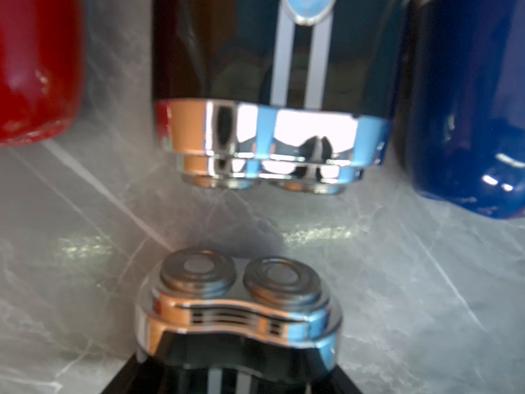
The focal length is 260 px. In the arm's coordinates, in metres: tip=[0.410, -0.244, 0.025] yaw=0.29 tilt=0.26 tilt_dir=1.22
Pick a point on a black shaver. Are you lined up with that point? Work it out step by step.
Black shaver: pixel (238, 307)
Going straight down, the gripper lands at: (229, 346)
Offset right in the picture ≈ -0.003 m
Offset up in the picture ≈ 0.039 m
Picture right, in the arm's axes = (cos(yaw), sin(yaw)) = (cos(0.29), sin(0.29)) = (0.958, 0.286)
Picture up, in the arm's axes = (-sin(yaw), cos(yaw)) = (-0.286, 0.958)
Move = offset right · picture right + offset up · picture up = -0.003 · (0.958, 0.286) + 0.039 · (-0.286, 0.958) = (-0.014, 0.037) m
Goal = tip + move = (0.410, -0.244) + (-0.014, 0.037) = (0.396, -0.207) m
Distance to move = √((-0.014)² + 0.037²) = 0.040 m
Lined up (within 0.02 m)? 0.040 ≥ 0.02, so no
